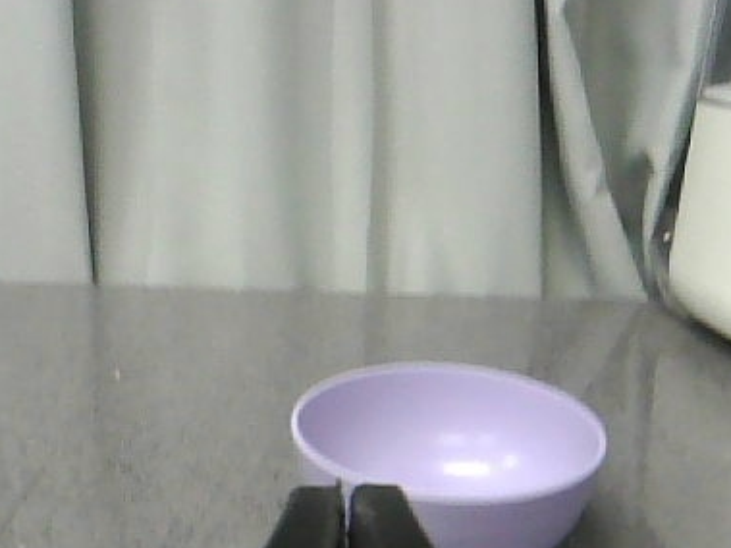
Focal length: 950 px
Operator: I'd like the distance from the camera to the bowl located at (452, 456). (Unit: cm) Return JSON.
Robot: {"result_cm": 46.2}
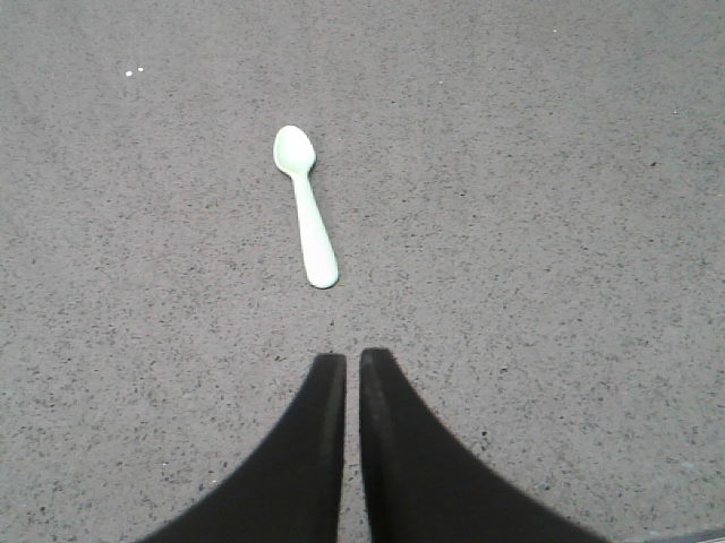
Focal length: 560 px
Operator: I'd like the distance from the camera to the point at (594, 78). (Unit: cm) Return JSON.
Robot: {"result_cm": 51.4}
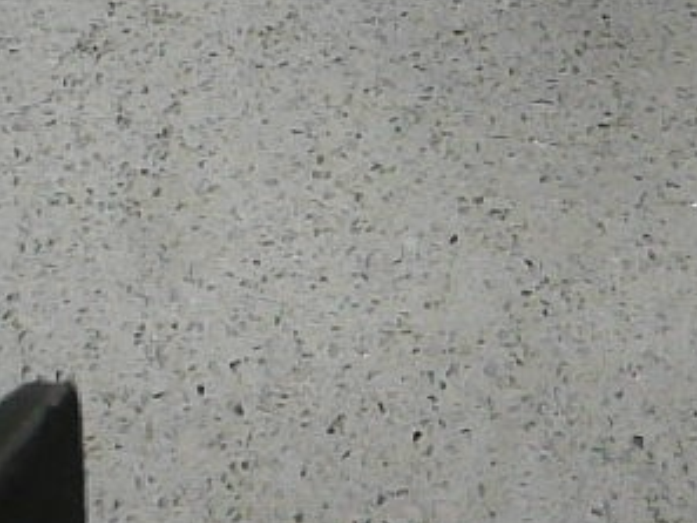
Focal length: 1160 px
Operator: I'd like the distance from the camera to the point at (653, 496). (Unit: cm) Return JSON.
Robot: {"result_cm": 27.5}
